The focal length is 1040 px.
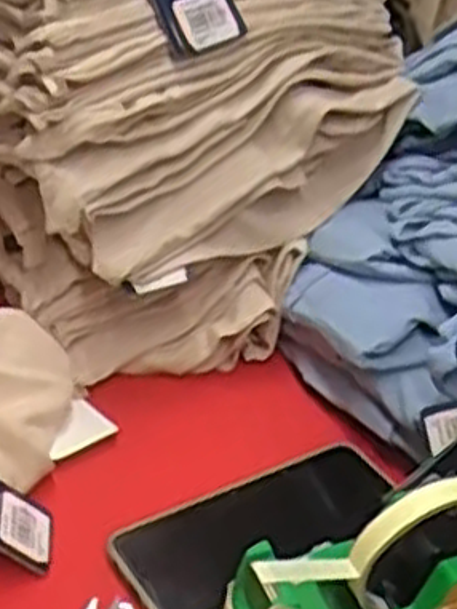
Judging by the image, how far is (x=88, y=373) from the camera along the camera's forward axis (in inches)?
25.67

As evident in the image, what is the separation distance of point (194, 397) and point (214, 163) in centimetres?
14.8

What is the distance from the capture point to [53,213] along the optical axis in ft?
2.00

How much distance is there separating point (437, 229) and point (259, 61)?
15.6 centimetres

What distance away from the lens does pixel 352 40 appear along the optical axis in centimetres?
69.6

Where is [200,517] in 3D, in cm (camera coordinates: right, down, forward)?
(-1.6, 11.9, 58.1)

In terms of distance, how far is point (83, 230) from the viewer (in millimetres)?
626

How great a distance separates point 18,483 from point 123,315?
0.15 metres

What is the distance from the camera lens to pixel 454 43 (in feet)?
2.22

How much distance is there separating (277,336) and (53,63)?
223mm

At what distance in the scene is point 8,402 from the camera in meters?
0.59

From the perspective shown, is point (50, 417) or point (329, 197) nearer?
point (50, 417)

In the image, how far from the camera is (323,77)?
68.3cm

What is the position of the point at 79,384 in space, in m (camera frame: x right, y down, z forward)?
(-0.092, 0.050, 0.641)

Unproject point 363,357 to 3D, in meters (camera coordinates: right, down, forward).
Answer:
(0.076, 0.030, 0.591)

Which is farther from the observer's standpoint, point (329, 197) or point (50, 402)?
point (329, 197)

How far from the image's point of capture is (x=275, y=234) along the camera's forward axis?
0.69 meters

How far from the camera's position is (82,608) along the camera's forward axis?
53.2 centimetres

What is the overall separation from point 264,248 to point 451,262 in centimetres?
13.5

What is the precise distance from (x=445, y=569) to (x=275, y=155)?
301 millimetres
